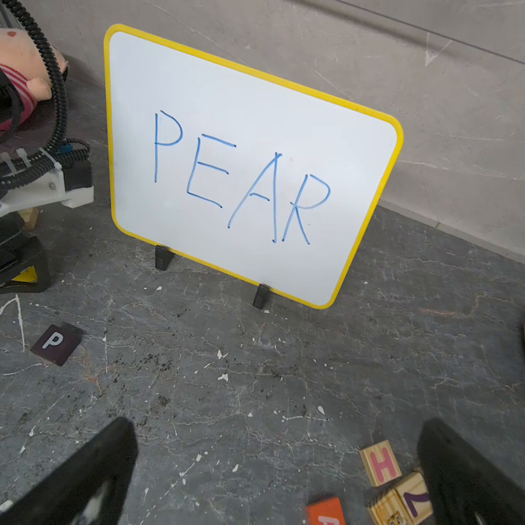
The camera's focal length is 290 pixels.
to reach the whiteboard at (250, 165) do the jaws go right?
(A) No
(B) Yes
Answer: A
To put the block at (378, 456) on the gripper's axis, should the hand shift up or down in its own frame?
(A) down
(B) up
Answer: A
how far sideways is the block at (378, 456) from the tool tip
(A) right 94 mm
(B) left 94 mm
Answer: A
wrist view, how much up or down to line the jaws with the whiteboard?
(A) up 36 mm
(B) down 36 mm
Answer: A
